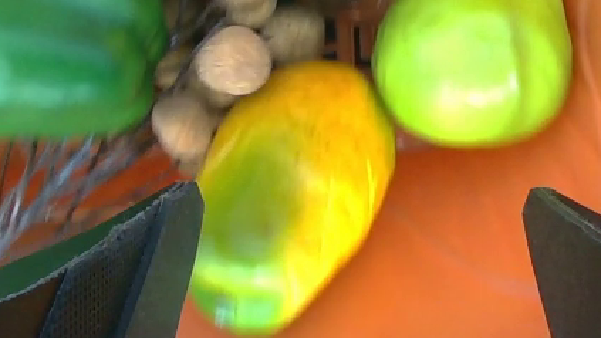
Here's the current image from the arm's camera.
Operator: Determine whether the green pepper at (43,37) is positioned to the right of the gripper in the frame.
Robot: nope
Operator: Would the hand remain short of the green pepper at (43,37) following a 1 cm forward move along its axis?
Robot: yep
